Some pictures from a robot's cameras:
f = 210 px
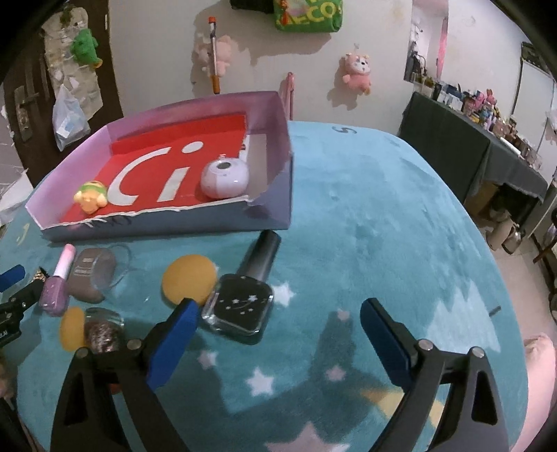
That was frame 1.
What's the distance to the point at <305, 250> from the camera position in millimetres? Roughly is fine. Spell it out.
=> one hundred fifty-nine millimetres
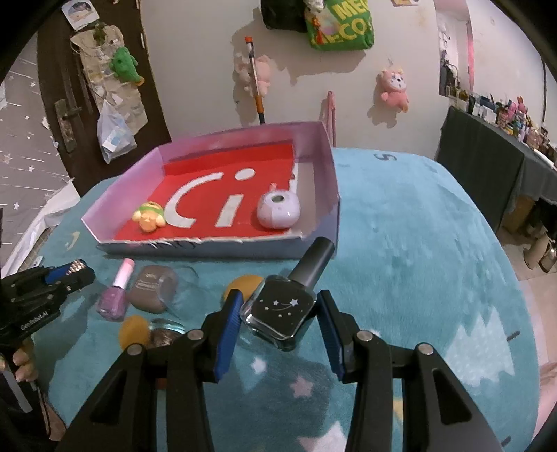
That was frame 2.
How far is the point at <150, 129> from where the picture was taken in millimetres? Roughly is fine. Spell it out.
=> one thousand sixteen millimetres
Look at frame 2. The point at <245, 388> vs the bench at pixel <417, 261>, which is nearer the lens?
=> the point at <245, 388>
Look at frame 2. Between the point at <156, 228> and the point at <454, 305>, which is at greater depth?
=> the point at <156, 228>
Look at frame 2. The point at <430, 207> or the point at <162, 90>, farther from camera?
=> the point at <162, 90>
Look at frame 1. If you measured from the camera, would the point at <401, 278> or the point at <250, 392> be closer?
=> the point at <250, 392>
